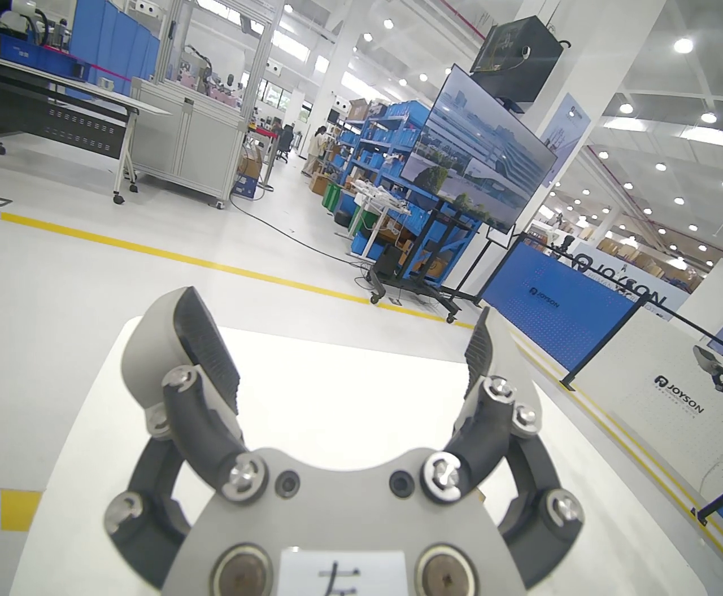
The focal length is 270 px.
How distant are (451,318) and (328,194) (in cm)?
323.6

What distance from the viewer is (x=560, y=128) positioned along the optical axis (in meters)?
2.740

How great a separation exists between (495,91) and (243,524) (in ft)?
13.174

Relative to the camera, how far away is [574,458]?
1.835ft

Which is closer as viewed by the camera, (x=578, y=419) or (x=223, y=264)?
(x=223, y=264)

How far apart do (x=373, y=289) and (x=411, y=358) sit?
6.913ft

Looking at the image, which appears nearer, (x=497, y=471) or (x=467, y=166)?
(x=497, y=471)

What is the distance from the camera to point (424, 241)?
2.789 meters

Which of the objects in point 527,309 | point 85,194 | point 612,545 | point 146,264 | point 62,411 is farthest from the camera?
point 527,309

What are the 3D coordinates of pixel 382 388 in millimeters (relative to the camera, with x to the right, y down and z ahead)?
(56, 161, 480)

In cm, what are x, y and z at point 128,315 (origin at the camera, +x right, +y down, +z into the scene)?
(-100.8, 8.0, 118.0)

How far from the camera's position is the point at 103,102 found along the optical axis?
1.754 m

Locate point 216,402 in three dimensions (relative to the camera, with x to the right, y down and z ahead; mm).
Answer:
(-40, 31, 79)

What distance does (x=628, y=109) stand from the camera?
10.821 feet

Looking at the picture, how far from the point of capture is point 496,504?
14.72 inches

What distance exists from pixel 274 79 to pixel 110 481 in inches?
295.01

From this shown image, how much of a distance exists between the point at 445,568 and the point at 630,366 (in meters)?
3.438

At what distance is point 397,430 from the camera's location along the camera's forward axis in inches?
16.28

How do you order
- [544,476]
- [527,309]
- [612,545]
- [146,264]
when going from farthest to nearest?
[527,309] > [146,264] > [612,545] > [544,476]

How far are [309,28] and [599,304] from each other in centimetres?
713.9

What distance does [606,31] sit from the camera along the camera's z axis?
227.1cm

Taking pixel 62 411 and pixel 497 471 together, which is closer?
pixel 497 471

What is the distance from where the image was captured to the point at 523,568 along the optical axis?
5.2 centimetres
